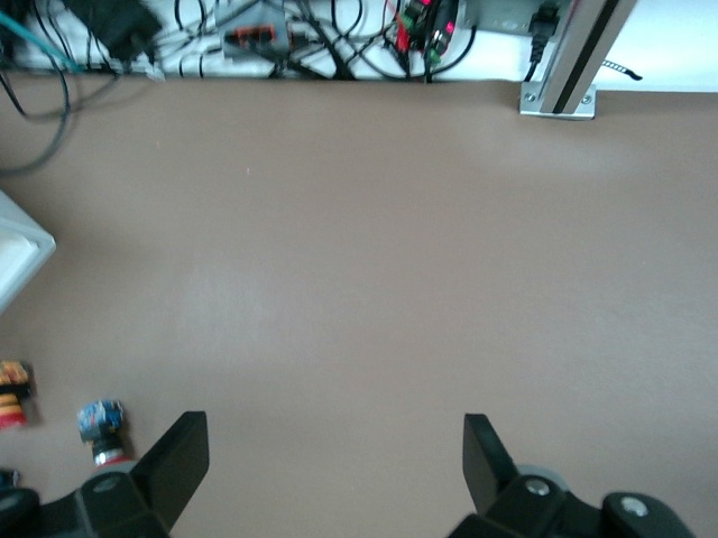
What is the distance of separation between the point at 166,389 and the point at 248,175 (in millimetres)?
274

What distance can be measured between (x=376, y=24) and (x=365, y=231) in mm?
280

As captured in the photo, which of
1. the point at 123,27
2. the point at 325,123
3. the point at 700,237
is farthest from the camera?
the point at 123,27

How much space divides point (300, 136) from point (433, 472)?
414 millimetres

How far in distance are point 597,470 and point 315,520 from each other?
0.937 ft

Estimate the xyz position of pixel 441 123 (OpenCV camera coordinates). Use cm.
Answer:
(9.3, -17.7, 51.2)

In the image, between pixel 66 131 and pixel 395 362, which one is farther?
pixel 66 131

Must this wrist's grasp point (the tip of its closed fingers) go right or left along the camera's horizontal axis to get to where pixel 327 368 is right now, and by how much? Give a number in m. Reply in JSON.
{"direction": "left", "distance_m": 0.029}

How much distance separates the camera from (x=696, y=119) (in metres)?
0.468

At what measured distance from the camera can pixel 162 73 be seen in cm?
59.7

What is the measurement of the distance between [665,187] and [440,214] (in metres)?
0.239

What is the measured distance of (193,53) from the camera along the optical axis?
59.6cm

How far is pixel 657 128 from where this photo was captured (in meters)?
0.472

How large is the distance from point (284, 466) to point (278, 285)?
19.9 cm

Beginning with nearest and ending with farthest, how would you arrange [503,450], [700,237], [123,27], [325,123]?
1. [503,450]
2. [700,237]
3. [325,123]
4. [123,27]

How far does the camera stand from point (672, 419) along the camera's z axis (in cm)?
41.6

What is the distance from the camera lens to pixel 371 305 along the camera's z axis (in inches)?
19.06

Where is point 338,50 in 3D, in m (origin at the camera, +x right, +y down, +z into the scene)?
(-0.031, -0.288, 0.558)

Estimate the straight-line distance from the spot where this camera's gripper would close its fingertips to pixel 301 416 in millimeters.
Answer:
327

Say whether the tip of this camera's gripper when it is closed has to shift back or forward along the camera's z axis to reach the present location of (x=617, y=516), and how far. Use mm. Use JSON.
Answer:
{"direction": "back", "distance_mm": 72}

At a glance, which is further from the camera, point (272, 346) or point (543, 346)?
point (272, 346)

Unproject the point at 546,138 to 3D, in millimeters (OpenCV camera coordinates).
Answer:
(208, -153, 488)

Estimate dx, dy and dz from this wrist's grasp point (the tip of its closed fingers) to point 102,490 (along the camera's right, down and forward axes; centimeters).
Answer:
(-5.2, -1.0, -6.1)

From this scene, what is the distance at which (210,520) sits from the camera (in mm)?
465

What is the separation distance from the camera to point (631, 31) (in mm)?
503

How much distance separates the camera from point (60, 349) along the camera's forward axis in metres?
0.536
